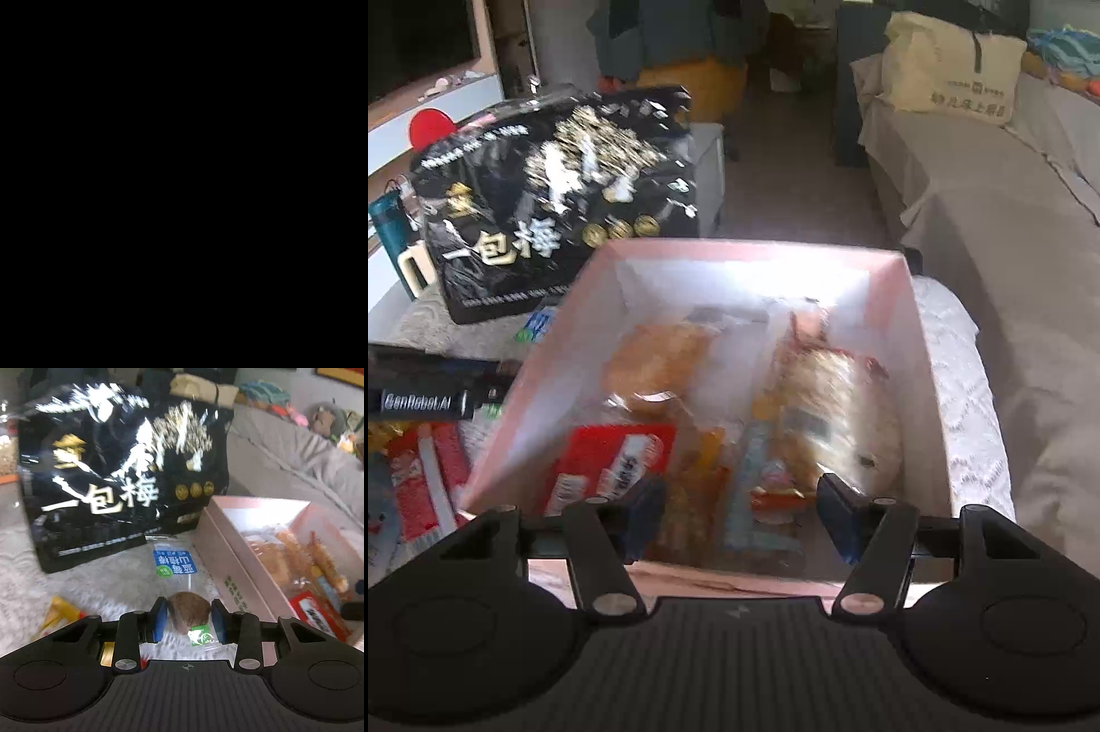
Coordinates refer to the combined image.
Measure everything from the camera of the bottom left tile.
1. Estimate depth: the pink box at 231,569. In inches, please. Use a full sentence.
The depth at the pink box at 231,569 is 7.5 inches.
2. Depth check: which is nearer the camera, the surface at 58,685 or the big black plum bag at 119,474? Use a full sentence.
Out of the surface at 58,685 and the big black plum bag at 119,474, closest to the camera is the surface at 58,685.
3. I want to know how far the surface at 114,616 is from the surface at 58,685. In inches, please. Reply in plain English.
Straight-line distance, the surface at 114,616 to the surface at 58,685: 5.0 inches.
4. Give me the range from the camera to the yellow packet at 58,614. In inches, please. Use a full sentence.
The picture puts the yellow packet at 58,614 at a depth of 6.0 inches.
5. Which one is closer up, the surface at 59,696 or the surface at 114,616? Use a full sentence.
Between the surface at 59,696 and the surface at 114,616, the one that comes first in depth is the surface at 59,696.
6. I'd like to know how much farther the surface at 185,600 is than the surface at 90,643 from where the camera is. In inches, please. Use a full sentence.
The difference in camera distance, the surface at 185,600 minus the surface at 90,643, is 3.0 inches.
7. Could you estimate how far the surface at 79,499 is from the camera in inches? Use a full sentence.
The distance between the lens and the surface at 79,499 is 6.4 inches.
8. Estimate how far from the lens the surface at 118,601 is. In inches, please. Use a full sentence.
The surface at 118,601 has a depth from the camera of 7.1 inches.
